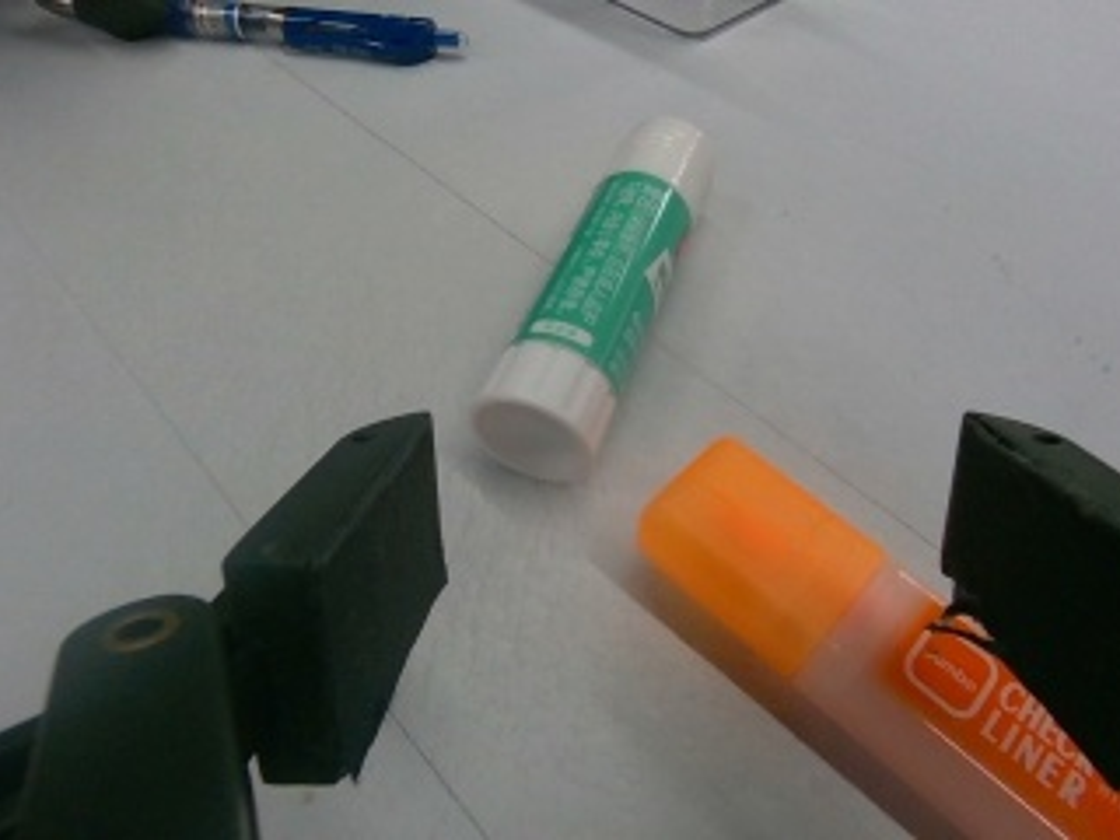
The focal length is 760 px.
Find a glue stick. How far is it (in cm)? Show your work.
Location: (603, 299)
Edges: (550, 271), (650, 321)
Size in the image = √((650 - 550)² + (321 - 271)²) = 112 px
Actual size ≈ 2.3 cm
Distance from the camera = focal length · actual size / size in the image = 760 · 2.3 / 112 = 15.6 cm
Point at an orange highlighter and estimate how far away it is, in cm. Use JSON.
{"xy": [813, 593], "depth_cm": 12.1}
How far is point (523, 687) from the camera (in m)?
0.129
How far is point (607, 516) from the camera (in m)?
0.150
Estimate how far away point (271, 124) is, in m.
0.230
